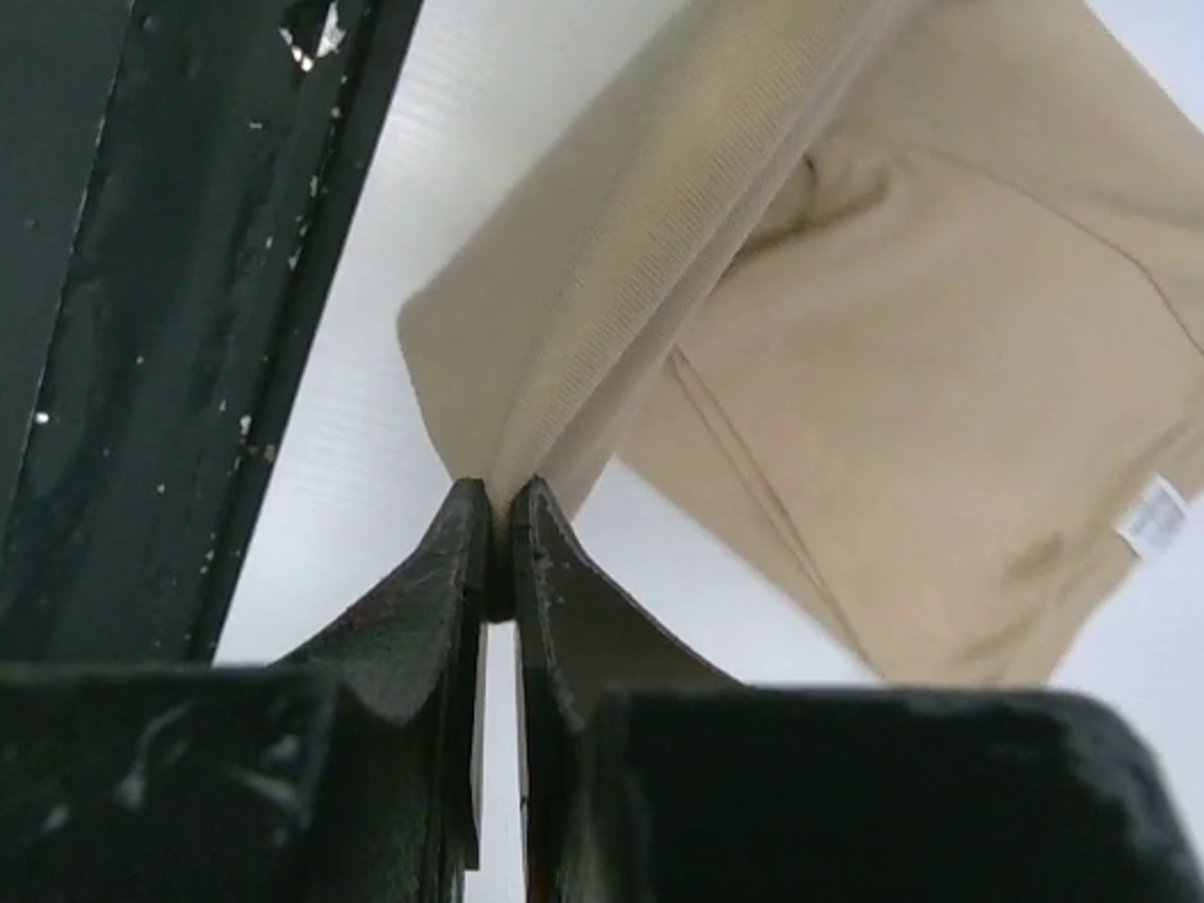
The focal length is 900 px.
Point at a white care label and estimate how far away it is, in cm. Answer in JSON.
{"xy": [1154, 523], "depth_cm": 36.9}
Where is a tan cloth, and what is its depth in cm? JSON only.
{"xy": [981, 322], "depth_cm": 32.8}
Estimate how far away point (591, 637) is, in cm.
8.4
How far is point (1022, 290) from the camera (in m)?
0.33
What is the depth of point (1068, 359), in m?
0.34
